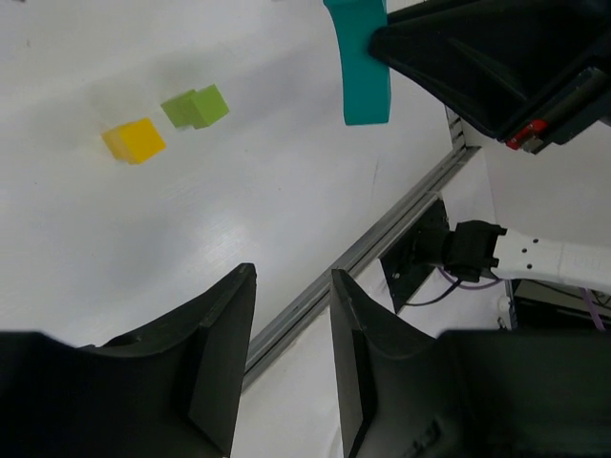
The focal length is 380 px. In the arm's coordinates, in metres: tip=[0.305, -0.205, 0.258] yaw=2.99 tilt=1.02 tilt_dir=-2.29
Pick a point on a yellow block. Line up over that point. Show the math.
Yellow block: pixel (135, 142)
Spot straight below the gripper: (117, 232)
Offset right in the image: about -0.006 m, ignoring height (the point only appears right of the landing spot because of the viewpoint)
Offset up in the image: about 0.070 m
Image right, in the arm's axes = (cos(yaw), sin(yaw)) = (cos(2.99), sin(2.99)) = (-0.989, 0.151)
Image up, in the arm's axes = (-sin(yaw), cos(yaw)) = (-0.151, -0.989)
Move = offset right * image right + offset up * image up = -0.006 * (-0.989, 0.151) + 0.070 * (-0.151, -0.989) = (-0.005, -0.070) m
Goal = tip + move = (0.305, -0.205) + (-0.005, -0.070) = (0.300, -0.275) m
Distance to move = sqrt((-0.005)^2 + (-0.070)^2) = 0.070 m
Lined up to begin with (within 0.02 m)? 0.070 >= 0.02, so no
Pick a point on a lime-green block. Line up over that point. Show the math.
Lime-green block: pixel (175, 109)
Spot straight below the gripper: (117, 232)
Offset right in the image: about 0.043 m
Offset up in the image: about 0.109 m
Image right, in the arm's axes = (cos(yaw), sin(yaw)) = (cos(2.99), sin(2.99)) = (-0.989, 0.151)
Image up, in the arm's axes = (-sin(yaw), cos(yaw)) = (-0.151, -0.989)
Move = offset right * image right + offset up * image up = 0.043 * (-0.989, 0.151) + 0.109 * (-0.151, -0.989) = (-0.059, -0.101) m
Goal = tip + move = (0.305, -0.205) + (-0.059, -0.101) = (0.246, -0.306) m
Distance to move = sqrt((-0.059)^2 + (-0.101)^2) = 0.117 m
Lined up to begin with (within 0.02 m)? 0.117 >= 0.02, so no
